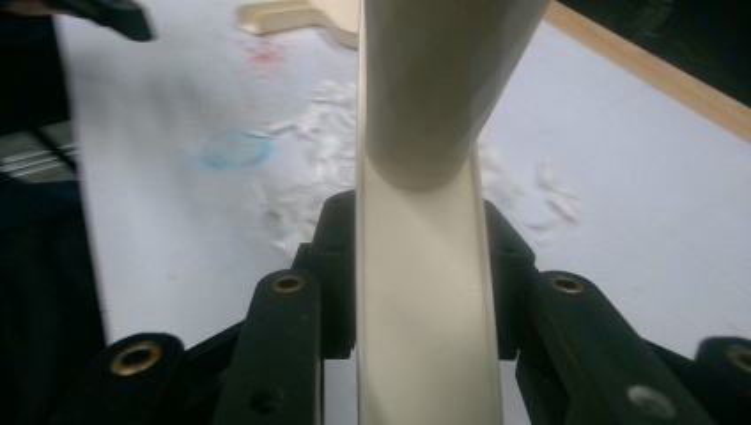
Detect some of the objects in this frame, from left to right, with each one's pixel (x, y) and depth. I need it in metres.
beige plastic scoop: [433, 73], 0.079 m
white foam piece: [560, 204], 0.277 m

